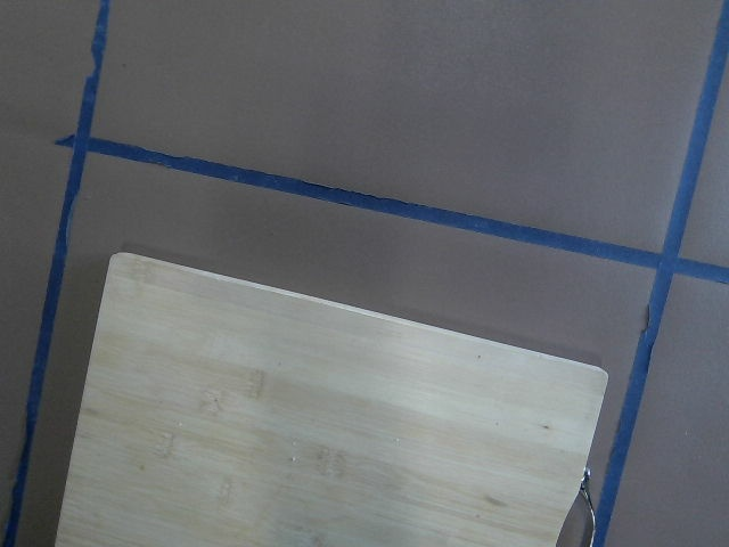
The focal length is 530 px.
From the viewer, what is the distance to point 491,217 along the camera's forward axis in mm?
351

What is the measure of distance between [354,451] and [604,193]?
237 millimetres

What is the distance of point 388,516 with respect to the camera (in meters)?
0.349

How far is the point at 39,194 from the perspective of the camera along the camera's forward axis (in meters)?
0.375

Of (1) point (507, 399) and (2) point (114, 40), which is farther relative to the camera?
(2) point (114, 40)

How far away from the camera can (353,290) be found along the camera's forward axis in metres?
0.359

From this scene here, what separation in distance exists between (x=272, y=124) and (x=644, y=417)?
0.317 m

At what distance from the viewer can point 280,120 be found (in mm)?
360

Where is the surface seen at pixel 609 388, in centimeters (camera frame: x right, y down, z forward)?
(16.2, 7.7, 34.9)

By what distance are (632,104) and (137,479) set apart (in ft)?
1.367

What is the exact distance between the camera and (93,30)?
368 mm

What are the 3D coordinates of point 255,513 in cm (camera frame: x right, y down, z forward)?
(-7.5, 16.4, 35.7)

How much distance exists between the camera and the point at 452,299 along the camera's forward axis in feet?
1.163

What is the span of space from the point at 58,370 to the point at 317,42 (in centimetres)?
29.5

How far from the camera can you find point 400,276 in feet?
1.170

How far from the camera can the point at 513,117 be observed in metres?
0.348

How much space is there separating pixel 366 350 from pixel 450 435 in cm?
7.8

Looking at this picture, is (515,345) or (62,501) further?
(62,501)

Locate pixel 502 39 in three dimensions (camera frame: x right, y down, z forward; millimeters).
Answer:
(90, -153, 347)

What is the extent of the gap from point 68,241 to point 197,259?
9.5 cm

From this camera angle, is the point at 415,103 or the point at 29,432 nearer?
the point at 415,103
